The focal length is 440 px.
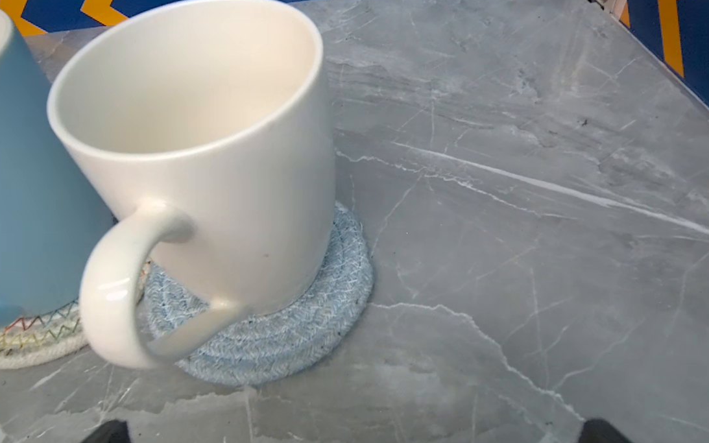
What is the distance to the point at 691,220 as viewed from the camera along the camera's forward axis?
216mm

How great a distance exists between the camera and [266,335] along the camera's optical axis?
0.189 meters

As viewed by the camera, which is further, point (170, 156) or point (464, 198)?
point (464, 198)

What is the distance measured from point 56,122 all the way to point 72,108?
0.050ft

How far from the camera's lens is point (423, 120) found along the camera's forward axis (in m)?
0.276

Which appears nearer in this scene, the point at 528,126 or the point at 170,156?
the point at 170,156

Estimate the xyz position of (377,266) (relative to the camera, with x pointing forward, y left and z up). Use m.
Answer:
(0.214, -0.011, -0.020)

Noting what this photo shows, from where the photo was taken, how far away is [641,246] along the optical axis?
0.686 feet

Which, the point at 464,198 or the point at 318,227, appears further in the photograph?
the point at 464,198

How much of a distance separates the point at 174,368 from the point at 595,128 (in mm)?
259

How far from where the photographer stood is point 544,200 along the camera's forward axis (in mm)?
230

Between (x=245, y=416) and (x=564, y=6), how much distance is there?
368mm

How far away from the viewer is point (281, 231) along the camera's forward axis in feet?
0.464

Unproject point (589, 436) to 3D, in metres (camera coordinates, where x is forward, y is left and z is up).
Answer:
(0.092, -0.048, -0.041)

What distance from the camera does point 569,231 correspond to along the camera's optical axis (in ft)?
0.714

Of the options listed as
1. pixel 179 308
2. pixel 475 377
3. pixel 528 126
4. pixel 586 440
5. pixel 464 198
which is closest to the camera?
pixel 586 440

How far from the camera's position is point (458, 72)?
30.5 centimetres

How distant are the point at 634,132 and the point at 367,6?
23.5 cm

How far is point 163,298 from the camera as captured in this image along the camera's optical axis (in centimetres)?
20.5

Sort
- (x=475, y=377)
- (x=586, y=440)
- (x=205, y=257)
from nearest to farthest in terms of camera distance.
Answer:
1. (x=586, y=440)
2. (x=205, y=257)
3. (x=475, y=377)

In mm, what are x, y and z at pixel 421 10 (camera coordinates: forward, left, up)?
(365, -58, 171)

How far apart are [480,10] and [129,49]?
0.298 metres

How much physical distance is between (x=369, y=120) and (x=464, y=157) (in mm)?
66
